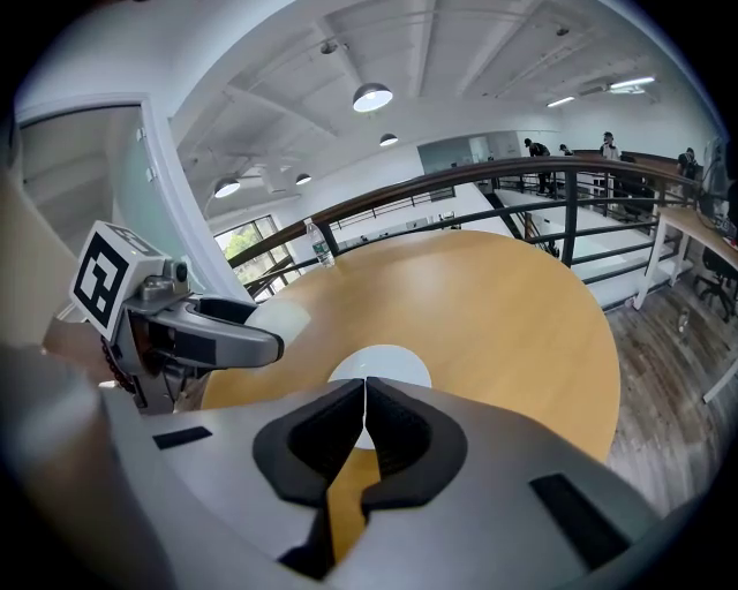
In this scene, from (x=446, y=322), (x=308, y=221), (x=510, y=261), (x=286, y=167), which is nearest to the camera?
(x=446, y=322)

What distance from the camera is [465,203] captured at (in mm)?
4398

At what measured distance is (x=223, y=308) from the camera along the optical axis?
15.4 centimetres

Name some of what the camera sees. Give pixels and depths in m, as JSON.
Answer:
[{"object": "saucer", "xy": [385, 363], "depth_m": 0.248}]

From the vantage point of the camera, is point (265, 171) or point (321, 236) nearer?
point (321, 236)

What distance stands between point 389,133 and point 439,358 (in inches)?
257.32

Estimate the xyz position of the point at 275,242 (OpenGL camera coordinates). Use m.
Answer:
(-0.554, 0.279, -0.942)

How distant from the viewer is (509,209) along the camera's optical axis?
64.7cm

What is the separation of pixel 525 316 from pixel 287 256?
249.06 inches

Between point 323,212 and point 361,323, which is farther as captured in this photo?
point 323,212

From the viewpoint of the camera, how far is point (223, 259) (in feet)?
3.043

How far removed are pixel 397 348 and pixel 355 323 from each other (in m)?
0.126

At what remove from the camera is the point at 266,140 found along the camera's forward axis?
3.152 metres

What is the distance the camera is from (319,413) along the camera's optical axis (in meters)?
0.063

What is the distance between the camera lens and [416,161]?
490.8 cm

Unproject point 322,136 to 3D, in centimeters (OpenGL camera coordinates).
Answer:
(-142.2, 471.8, -424.6)

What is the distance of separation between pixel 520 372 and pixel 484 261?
0.300 meters

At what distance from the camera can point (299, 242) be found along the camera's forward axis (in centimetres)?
534.7
